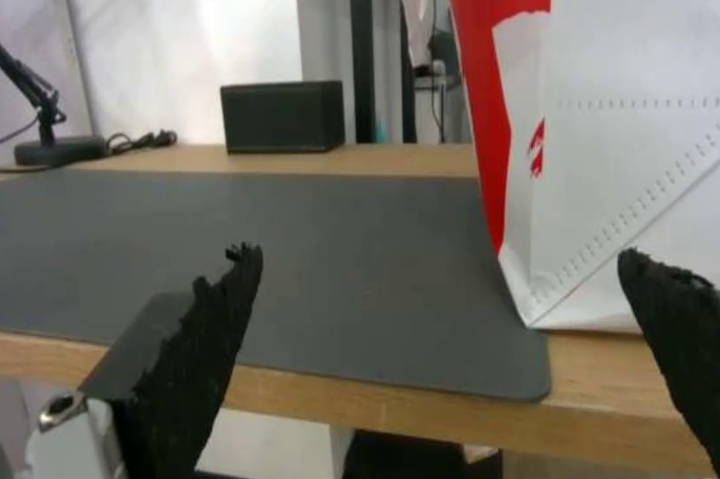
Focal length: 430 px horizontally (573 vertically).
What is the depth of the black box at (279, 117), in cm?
80.6
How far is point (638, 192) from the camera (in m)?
0.218
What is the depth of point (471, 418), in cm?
21.5
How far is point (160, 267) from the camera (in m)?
0.382
